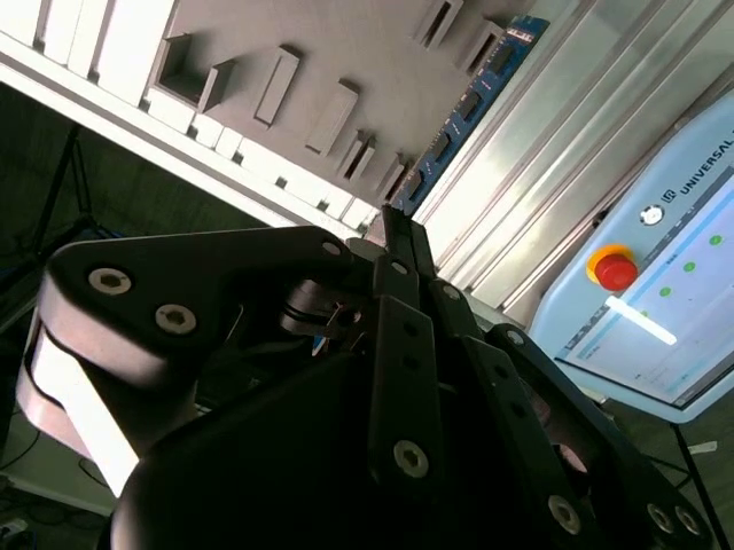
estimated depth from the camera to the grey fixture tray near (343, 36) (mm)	314
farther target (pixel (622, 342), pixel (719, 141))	pixel (622, 342)
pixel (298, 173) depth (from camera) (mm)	373
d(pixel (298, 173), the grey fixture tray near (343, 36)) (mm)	109
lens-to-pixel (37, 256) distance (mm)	1006
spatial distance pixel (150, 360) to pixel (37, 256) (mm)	1174
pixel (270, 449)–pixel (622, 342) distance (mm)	435
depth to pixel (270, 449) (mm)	63
